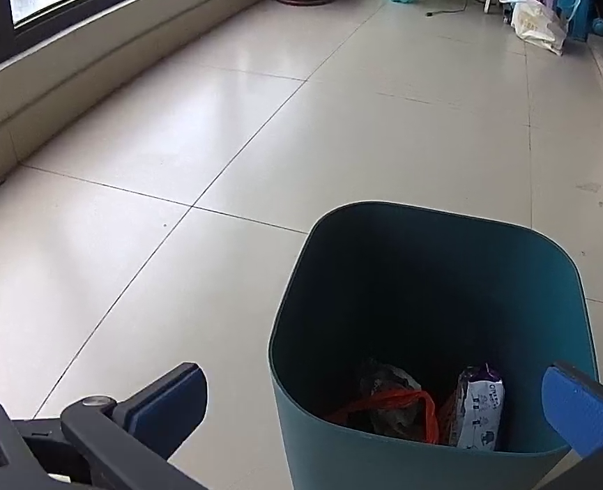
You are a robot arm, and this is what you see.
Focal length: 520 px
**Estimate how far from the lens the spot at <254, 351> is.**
About 0.640 m from the camera.

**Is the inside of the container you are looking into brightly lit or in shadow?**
Mostly in shadow.

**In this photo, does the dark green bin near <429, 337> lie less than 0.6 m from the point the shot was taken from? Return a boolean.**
true

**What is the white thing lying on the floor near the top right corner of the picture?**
It looks like a white plastic bag.

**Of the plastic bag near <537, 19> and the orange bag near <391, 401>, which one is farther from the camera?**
The plastic bag is further away.

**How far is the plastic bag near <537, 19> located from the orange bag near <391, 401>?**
Roughly 1.618 m in a straight line.

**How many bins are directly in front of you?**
There is one bin in front of you.

